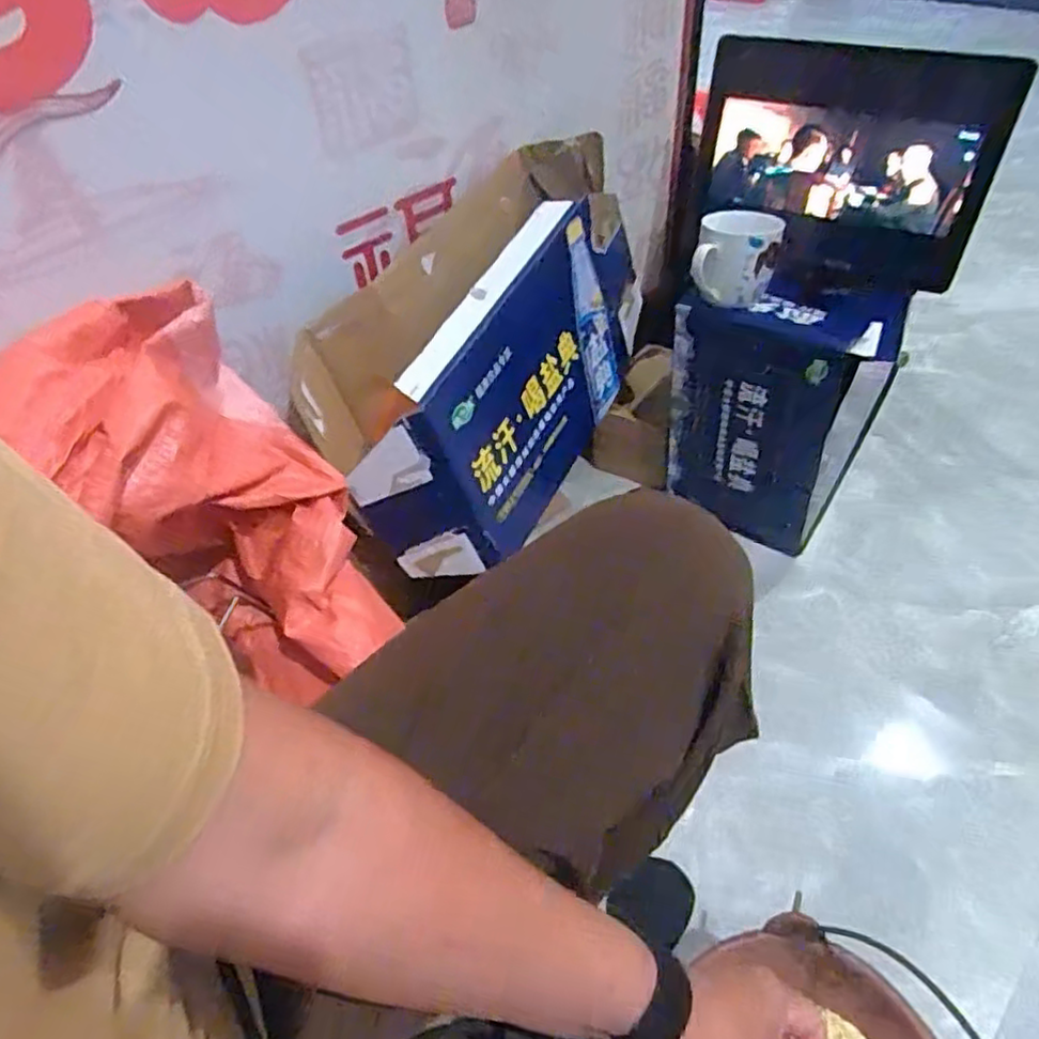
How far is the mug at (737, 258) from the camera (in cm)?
77.6
